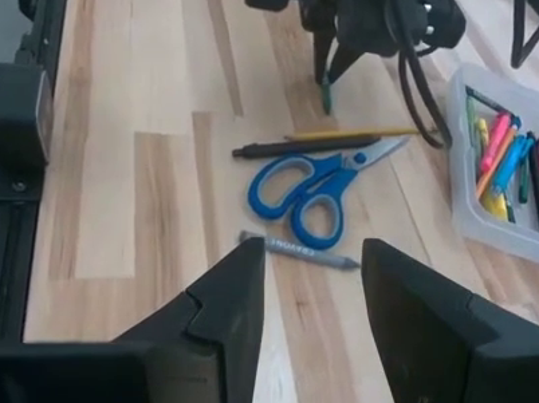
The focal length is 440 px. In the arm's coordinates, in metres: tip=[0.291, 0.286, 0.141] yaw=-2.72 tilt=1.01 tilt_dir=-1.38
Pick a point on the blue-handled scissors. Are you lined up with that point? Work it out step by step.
Blue-handled scissors: pixel (330, 172)
Spot straight below the gripper: (192, 374)
Error right in the picture ≈ 0.093 m
Error up in the picture ≈ 0.154 m
Picture right, in the arm's axes = (cos(yaw), sin(yaw)) = (cos(-2.72), sin(-2.72)) = (-0.912, -0.409)
Picture up, in the arm's axes = (-sin(yaw), cos(yaw)) = (0.409, -0.912)
Move = error right * picture right + error up * picture up = 0.093 * (-0.912, -0.409) + 0.154 * (0.409, -0.912) = (-0.022, -0.178) m
Goal = tip + move = (0.291, 0.286) + (-0.022, -0.178) = (0.269, 0.108) m
Length of the move = sqrt((-0.022)^2 + (-0.178)^2) = 0.179 m
Lined up (within 0.02 m)? 0.179 >= 0.02, so no
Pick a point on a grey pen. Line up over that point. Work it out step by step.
Grey pen: pixel (279, 245)
Spot straight below the gripper: (192, 374)
Error right in the picture ≈ 0.051 m
Error up in the picture ≈ 0.085 m
Picture right, in the arm's axes = (cos(yaw), sin(yaw)) = (cos(-2.72), sin(-2.72)) = (-0.912, -0.409)
Picture up, in the arm's axes = (-sin(yaw), cos(yaw)) = (0.409, -0.912)
Move = error right * picture right + error up * picture up = 0.051 * (-0.912, -0.409) + 0.085 * (0.409, -0.912) = (-0.012, -0.098) m
Goal = tip + move = (0.291, 0.286) + (-0.012, -0.098) = (0.279, 0.188) m
Length of the move = sqrt((-0.012)^2 + (-0.098)^2) = 0.099 m
Lined up already (within 0.02 m)? 0.099 >= 0.02, so no
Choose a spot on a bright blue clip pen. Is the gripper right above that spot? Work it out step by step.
Bright blue clip pen: pixel (518, 150)
Spot straight below the gripper: (192, 374)
Error right in the picture ≈ 0.302 m
Error up in the picture ≈ 0.224 m
Picture right, in the arm's axes = (cos(yaw), sin(yaw)) = (cos(-2.72), sin(-2.72)) = (-0.912, -0.409)
Picture up, in the arm's axes = (-sin(yaw), cos(yaw)) = (0.409, -0.912)
Move = error right * picture right + error up * picture up = 0.302 * (-0.912, -0.409) + 0.224 * (0.409, -0.912) = (-0.184, -0.328) m
Goal = tip + move = (0.291, 0.286) + (-0.184, -0.328) = (0.107, -0.042) m
Length of the move = sqrt((-0.184)^2 + (-0.328)^2) = 0.376 m
Lined up (within 0.02 m)? 0.376 >= 0.02, so no
